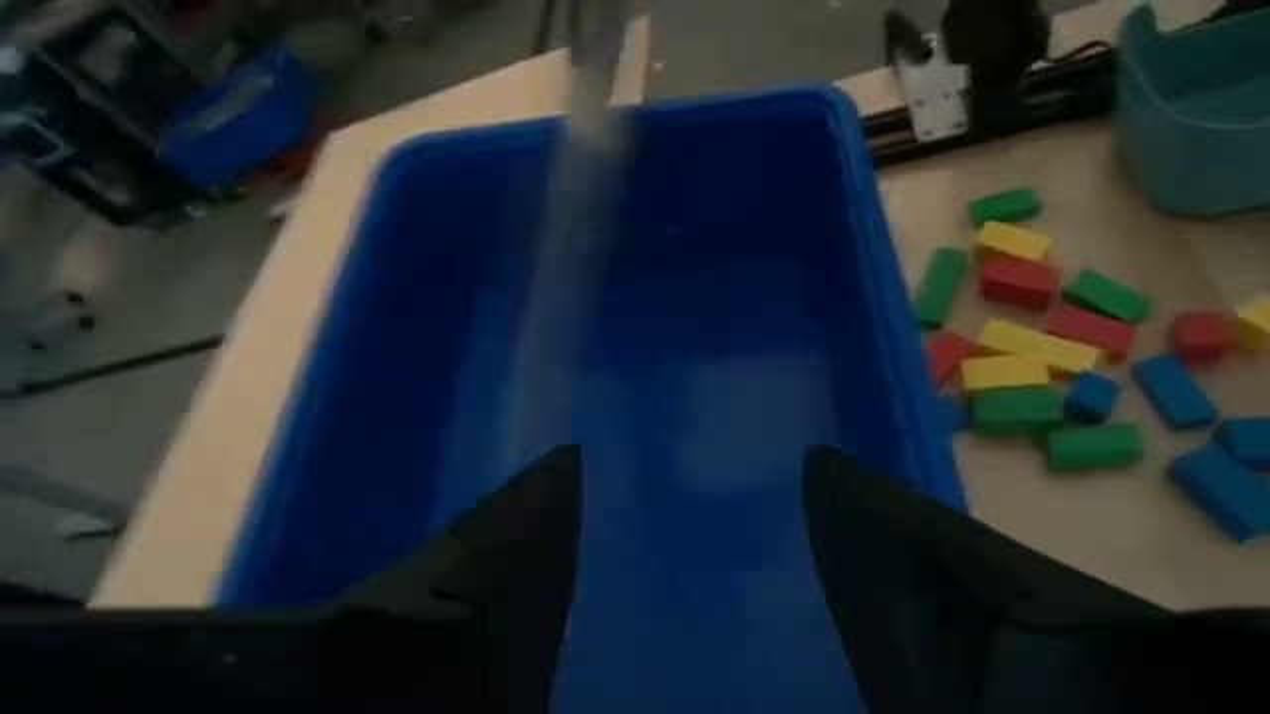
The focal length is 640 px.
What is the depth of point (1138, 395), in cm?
50.9
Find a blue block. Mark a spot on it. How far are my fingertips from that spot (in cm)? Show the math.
Where the fingertips would meet: at (698, 475), depth: about 11.0 cm
Blue block: at (1179, 399), depth: about 48.7 cm
Ahead = object depth - fingertip depth = 48.7 - 11.0 = 37.7 cm
Right of the fingertips: about 40.4 cm
Down from the fingertips: about 0.9 cm
Distance = sqrt(ahead^2 + right^2 + down^2) = sqrt(37.7^2 + 40.4^2 + 0.9^2) = 55.3 cm
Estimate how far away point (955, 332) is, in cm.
59.7
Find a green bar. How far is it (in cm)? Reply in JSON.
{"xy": [1082, 447], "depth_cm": 49.1}
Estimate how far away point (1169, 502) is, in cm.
46.4
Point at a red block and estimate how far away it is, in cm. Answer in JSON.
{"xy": [1074, 324], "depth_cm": 54.8}
